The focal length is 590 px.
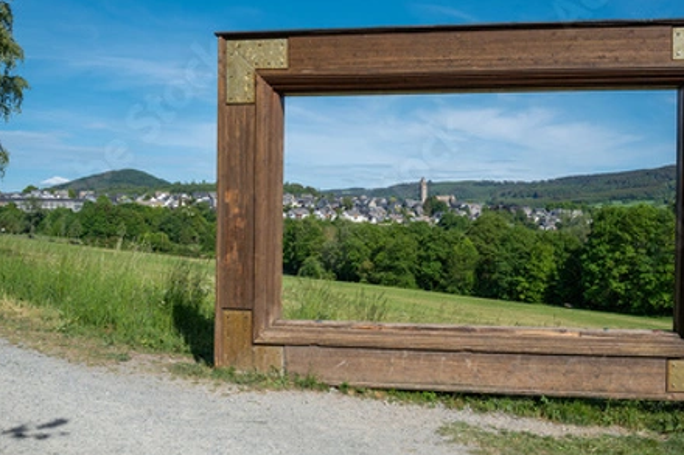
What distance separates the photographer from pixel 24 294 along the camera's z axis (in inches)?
350

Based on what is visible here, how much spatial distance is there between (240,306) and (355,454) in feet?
7.03

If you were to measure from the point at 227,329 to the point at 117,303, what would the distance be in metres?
2.83

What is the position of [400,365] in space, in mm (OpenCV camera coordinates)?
(518, 1222, 5147)

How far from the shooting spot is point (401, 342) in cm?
512

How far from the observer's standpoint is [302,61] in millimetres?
5388

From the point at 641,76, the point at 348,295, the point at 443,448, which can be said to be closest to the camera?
the point at 443,448

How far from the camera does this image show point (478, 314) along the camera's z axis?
360 inches

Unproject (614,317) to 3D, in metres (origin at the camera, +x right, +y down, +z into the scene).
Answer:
(3.60, 1.19, 7.48)

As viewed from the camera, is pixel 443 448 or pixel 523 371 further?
pixel 523 371

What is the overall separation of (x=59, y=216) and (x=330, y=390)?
29.4ft

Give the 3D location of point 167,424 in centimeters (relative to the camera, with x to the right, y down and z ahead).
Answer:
(-123, 139, 423)

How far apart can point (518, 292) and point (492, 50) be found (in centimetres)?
439

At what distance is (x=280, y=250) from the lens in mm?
5715

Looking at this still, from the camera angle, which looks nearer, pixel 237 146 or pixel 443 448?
pixel 443 448

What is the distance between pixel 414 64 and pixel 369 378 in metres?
2.82

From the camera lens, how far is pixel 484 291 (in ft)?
30.0

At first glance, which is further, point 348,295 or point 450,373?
point 348,295

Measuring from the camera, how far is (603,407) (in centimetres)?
477

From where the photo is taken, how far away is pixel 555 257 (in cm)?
783

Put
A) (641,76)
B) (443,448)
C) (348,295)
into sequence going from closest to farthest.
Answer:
(443,448)
(641,76)
(348,295)

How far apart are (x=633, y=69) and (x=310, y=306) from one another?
4.48 m

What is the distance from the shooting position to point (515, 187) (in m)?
6.99
